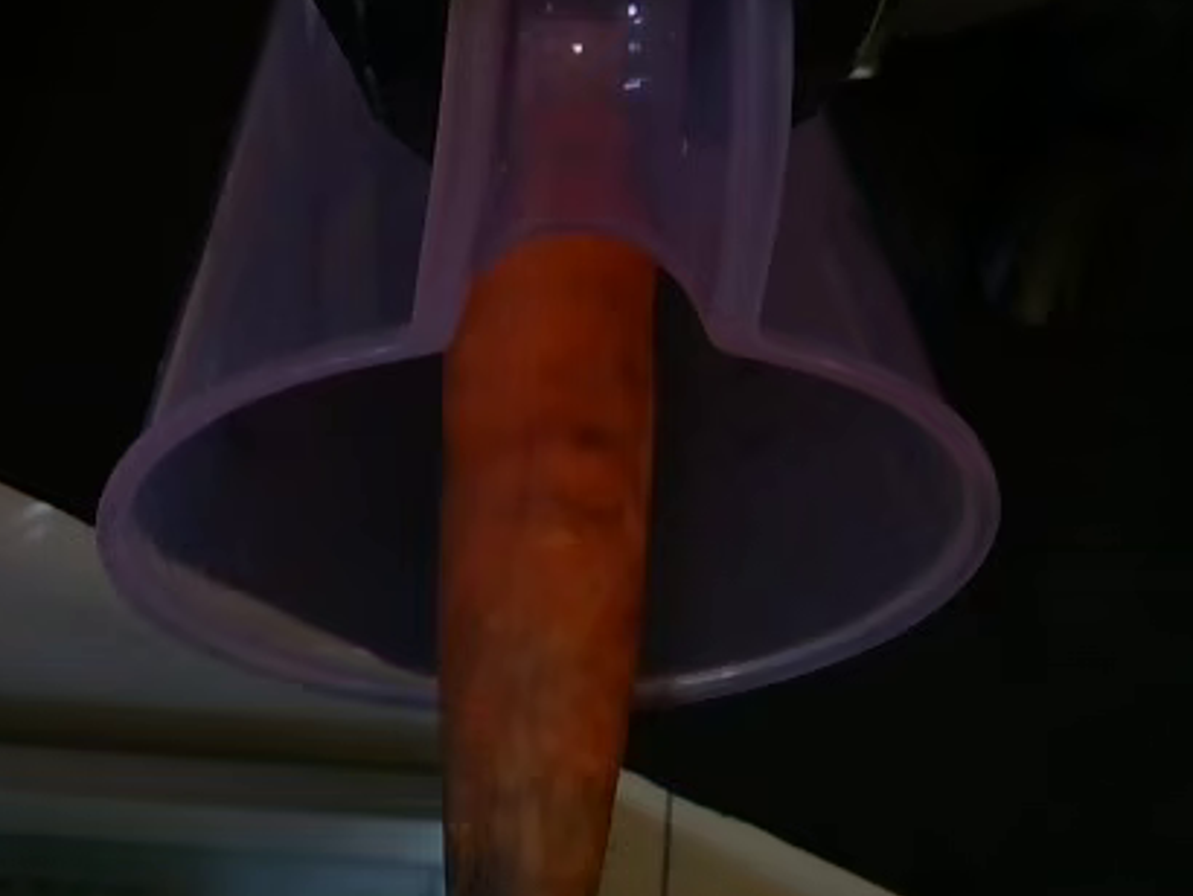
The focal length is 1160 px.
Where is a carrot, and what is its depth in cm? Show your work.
Location: (545, 586)
Opposite edges: (439, 597), (643, 601)
Size in the image = √((643 - 439)² + (601 - 597)²) = 204 px
Real size ≈ 1.8 cm
Depth = focal length × real size / size in the image = 1160 × 1.8 / 204 = 10.2 cm
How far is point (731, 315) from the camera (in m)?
0.09
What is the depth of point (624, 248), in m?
0.09
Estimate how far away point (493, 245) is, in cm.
8.8
